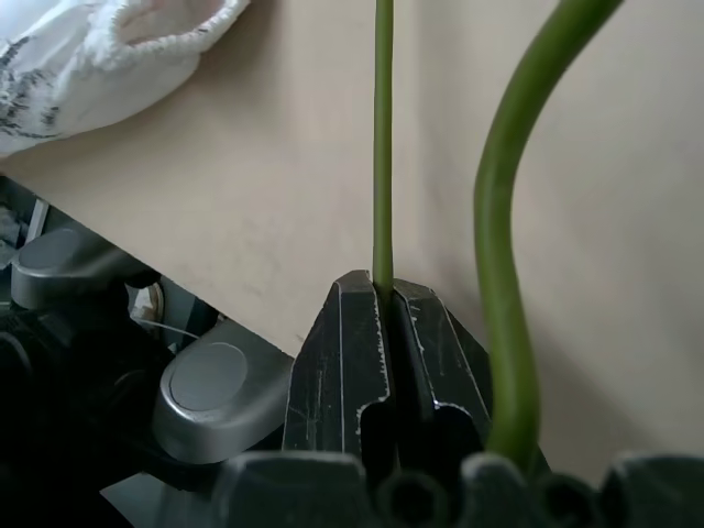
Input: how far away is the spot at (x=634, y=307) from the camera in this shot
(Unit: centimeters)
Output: 9.2 cm
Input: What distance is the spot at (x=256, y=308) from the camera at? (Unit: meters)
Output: 0.139 m
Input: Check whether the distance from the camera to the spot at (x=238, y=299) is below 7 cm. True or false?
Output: false
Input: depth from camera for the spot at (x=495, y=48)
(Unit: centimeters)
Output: 10.8 cm
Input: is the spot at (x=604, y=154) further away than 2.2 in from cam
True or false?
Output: true
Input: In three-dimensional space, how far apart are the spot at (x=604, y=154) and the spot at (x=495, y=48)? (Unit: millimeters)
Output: 37 mm
